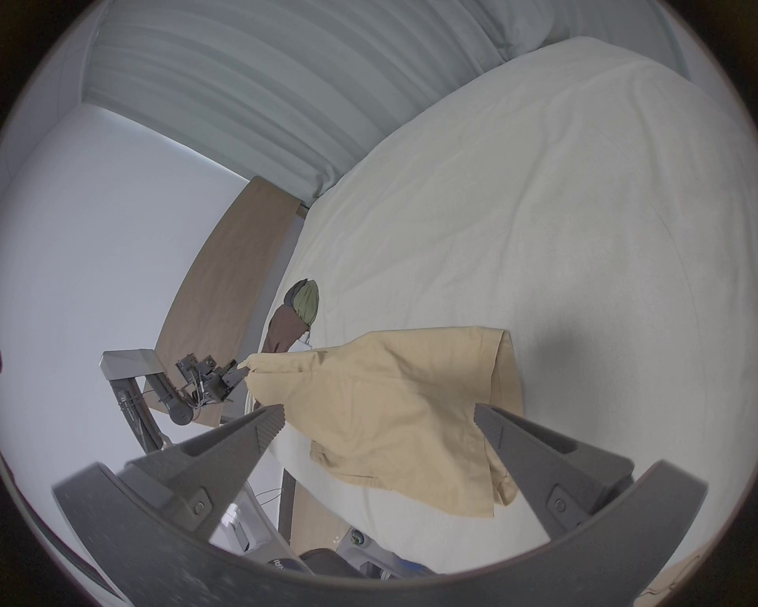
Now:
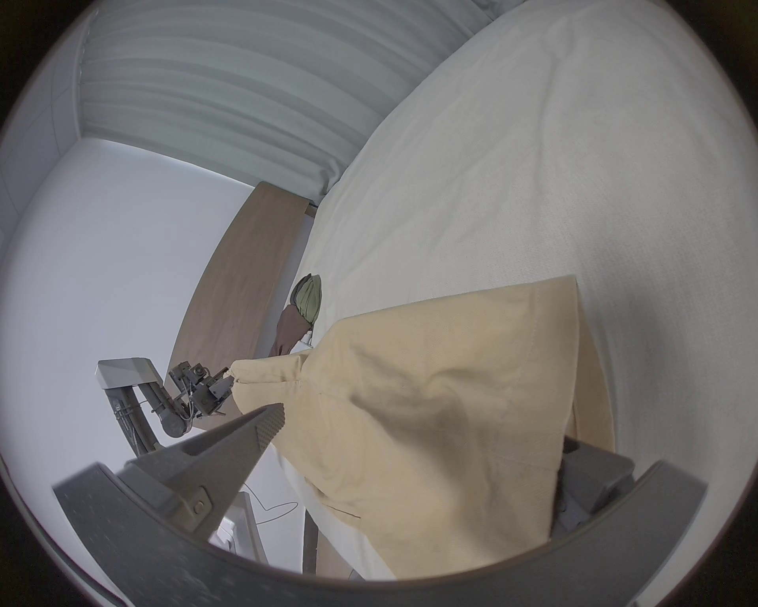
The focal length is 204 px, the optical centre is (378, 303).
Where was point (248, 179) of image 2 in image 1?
[244, 171]
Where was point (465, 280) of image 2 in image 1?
[447, 313]
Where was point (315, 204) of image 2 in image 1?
[306, 205]
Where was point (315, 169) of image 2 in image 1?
[312, 172]
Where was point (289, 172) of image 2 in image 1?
[285, 171]
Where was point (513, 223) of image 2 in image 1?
[481, 283]
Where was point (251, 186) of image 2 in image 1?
[246, 179]
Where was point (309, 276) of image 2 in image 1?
[306, 281]
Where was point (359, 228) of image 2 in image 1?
[360, 248]
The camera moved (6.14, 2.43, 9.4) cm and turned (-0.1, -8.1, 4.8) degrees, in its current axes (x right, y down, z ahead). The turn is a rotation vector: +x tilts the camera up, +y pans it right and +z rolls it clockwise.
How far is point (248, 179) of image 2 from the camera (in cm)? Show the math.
Match in image 1: (244, 171)
Lens distortion: too large to triangulate
Estimated depth ≈ 112.6 cm
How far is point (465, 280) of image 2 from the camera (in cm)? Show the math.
Match in image 1: (447, 313)
Lens distortion: small
Without the rotation = (447, 313) rotated by (0.1, 8.1, -4.8) degrees = (482, 306)
Disparity in y = 306 − 280 = 26 px
Pixels from centre = 306 − 303 = 3 px
Depth = (focal length × move down − pixels from centre × move ahead) / disparity = (204 × 2.43 − 3 × 9.4) / 26 = (495.72 − 28.2) / 26 = 467.52 / 26 = 18.0 cm
